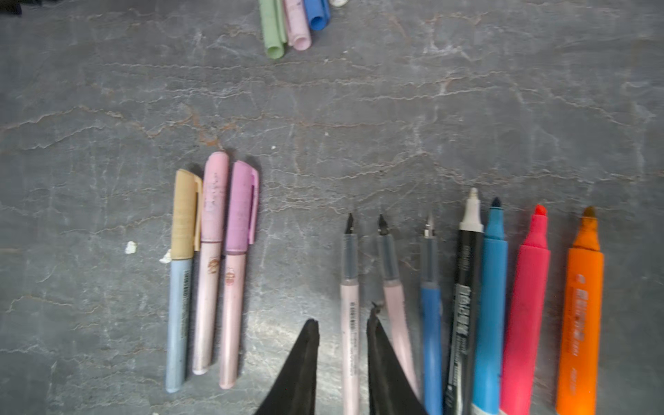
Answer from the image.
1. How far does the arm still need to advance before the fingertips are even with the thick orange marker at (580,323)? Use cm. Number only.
3.1
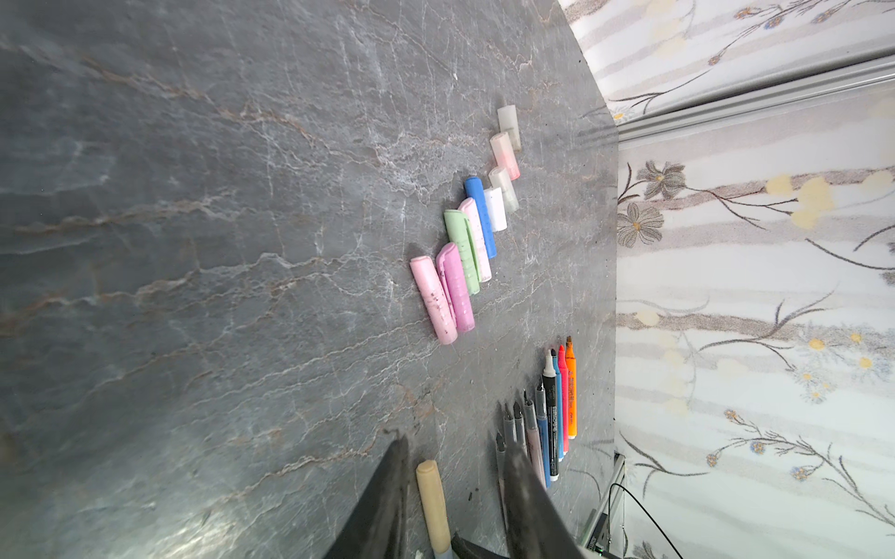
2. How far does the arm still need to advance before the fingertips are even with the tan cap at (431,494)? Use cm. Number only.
4.9
